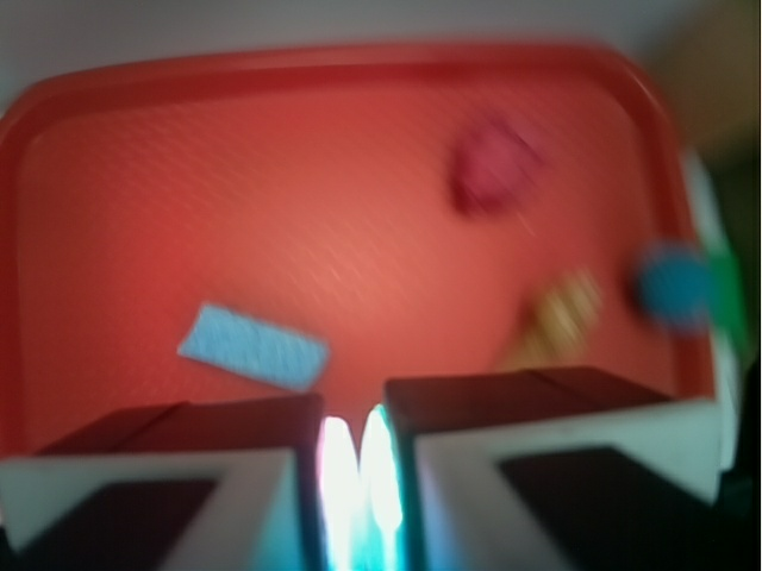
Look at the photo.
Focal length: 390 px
How broad is the sponge at (257, 350)? Reply in plain English.
0.028 metres

How long does the sponge at (257, 350) measure from end to end? Reply in plain English.
I'd put the sponge at (257, 350) at 0.066 metres.

Say the depth of the sponge at (257, 350). Reply in plain English.
Close to 0.190 metres.

